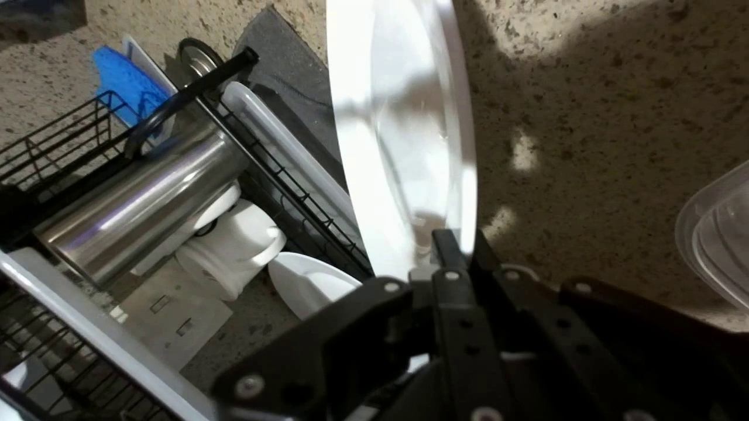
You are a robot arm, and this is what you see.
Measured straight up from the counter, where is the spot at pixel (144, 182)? Its height is 6.3 inches.
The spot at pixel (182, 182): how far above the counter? Its height is 5.3 inches.
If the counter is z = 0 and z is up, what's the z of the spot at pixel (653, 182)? It's 0.0 inches up.
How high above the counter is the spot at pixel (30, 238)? Its height is 10.1 inches.
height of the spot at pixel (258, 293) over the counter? It's 4.2 inches up.
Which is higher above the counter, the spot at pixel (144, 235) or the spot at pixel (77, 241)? The spot at pixel (77, 241) is higher.
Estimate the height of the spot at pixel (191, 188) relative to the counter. Its height is 5.2 inches.
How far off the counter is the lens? It's 11.0 inches up.
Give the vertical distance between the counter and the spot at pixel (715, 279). Its height is 1.1 inches.
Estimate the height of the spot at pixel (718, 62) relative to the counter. It's 0.0 inches up.
